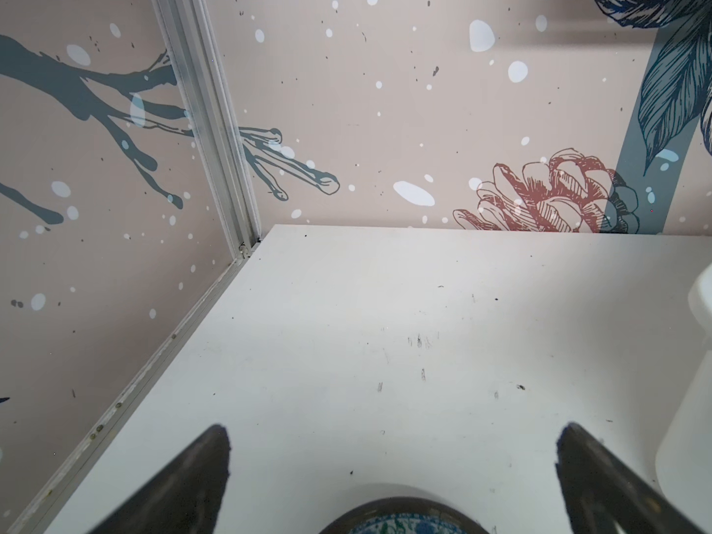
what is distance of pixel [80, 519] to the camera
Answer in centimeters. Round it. Approx. 24cm.
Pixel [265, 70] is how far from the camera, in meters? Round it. Approx. 0.44m.
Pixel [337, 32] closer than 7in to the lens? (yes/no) No.
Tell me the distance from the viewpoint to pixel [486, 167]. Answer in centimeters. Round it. Approx. 45cm.
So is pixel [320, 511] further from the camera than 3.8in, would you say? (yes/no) Yes.
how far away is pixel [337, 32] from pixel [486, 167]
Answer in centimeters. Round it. Approx. 25cm.
